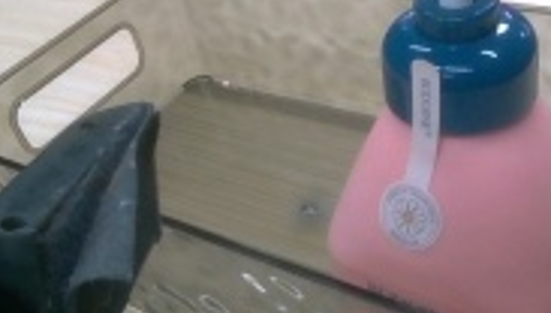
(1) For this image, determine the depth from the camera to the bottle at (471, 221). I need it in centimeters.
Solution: Around 15.8 cm
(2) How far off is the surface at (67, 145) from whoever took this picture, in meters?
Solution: Around 0.087 m
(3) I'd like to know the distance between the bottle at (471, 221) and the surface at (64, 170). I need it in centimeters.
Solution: Around 10.7 cm
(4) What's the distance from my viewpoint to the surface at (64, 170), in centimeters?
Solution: Around 8.1 cm
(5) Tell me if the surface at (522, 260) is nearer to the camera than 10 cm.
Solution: Nope
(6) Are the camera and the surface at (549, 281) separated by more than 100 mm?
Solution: Yep
